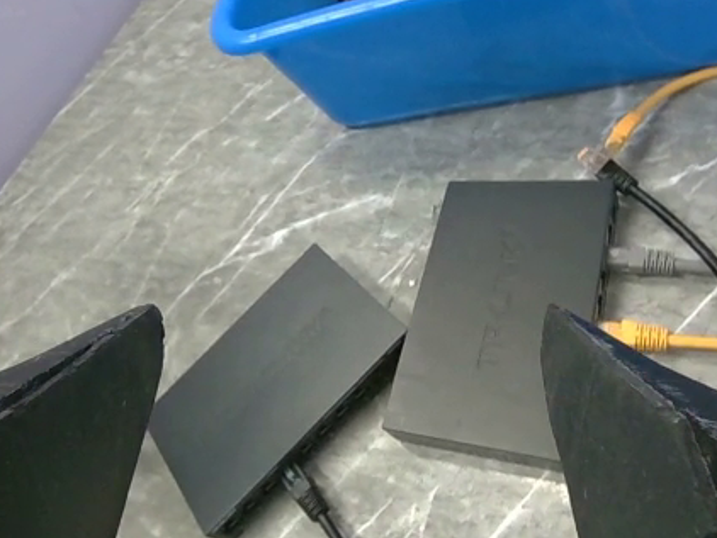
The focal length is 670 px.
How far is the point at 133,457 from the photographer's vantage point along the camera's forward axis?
0.135 metres

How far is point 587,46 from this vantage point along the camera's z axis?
39.1 centimetres

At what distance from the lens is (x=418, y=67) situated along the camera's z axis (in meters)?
0.426

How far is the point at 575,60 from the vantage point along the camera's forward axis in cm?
40.5

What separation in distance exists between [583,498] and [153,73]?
0.671 meters

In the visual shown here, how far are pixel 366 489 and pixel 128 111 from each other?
47.8 centimetres

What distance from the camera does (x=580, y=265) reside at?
34.9 centimetres

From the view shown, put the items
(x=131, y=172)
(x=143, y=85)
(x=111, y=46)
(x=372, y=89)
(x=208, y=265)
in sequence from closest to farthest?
(x=372, y=89)
(x=208, y=265)
(x=131, y=172)
(x=143, y=85)
(x=111, y=46)

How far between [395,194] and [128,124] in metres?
0.334

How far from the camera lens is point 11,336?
0.575 metres

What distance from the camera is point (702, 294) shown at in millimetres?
339

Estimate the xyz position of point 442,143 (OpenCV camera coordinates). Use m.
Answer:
(0.059, -0.089, 0.468)

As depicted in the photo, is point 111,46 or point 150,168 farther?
point 111,46

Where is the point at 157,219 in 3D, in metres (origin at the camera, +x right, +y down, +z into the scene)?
(-0.170, -0.042, 0.566)

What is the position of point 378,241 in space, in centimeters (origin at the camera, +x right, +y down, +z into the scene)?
(1.3, -1.8, 45.0)

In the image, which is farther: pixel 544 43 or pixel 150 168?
pixel 150 168

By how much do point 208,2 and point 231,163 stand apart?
26.1cm

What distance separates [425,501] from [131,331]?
0.256 m

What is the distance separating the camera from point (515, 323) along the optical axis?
1.147 ft

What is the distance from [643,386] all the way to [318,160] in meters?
0.436

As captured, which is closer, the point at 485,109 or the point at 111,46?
the point at 485,109

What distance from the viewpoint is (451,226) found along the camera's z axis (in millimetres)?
398

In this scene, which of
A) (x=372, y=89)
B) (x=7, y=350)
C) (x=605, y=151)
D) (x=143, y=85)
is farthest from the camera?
(x=143, y=85)
